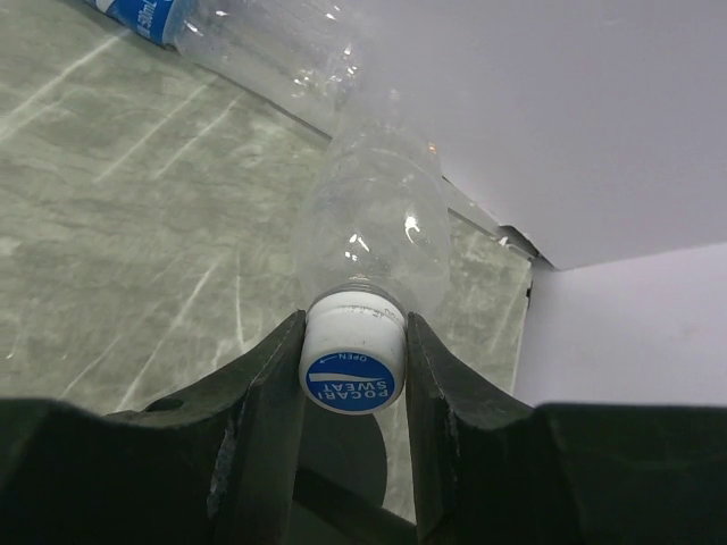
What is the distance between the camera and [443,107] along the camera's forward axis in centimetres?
27.9

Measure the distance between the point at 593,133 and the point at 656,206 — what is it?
75 millimetres

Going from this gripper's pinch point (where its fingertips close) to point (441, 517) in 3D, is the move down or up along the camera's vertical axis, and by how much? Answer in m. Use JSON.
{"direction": "down", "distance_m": 0.020}

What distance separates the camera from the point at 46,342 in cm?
19.7

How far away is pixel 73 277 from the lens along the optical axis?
0.21 meters

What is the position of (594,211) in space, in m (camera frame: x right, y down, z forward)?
(0.159, -0.042, 0.318)

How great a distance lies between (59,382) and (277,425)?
0.16m

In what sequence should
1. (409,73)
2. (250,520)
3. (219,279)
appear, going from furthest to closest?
(409,73), (219,279), (250,520)

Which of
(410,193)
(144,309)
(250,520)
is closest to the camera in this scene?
(250,520)

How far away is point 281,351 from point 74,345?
0.15 meters

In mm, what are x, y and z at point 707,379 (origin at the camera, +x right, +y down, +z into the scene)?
(208, 68, 274)

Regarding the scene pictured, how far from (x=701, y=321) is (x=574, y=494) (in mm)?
329

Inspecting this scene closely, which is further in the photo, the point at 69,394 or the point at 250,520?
the point at 69,394

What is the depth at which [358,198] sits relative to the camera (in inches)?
6.48

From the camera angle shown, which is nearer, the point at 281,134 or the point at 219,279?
the point at 219,279

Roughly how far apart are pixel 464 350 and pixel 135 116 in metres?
0.25

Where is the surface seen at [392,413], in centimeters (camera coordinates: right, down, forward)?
(1.3, 9.2, 28.7)

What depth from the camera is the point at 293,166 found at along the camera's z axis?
0.28 m

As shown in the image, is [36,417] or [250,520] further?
[250,520]

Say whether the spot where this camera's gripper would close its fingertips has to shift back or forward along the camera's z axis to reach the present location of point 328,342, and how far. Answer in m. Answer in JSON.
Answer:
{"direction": "back", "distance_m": 0.031}

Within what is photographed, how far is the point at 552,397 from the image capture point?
14.15 inches

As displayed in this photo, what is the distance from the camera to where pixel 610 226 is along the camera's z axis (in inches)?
12.82

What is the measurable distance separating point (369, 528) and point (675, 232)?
0.28 meters

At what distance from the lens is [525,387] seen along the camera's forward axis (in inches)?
15.04

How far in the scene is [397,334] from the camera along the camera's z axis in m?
0.13

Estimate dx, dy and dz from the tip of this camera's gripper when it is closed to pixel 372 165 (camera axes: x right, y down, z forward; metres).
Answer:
(0.005, -0.061, 0.033)

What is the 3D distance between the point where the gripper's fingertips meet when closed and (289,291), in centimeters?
12.1
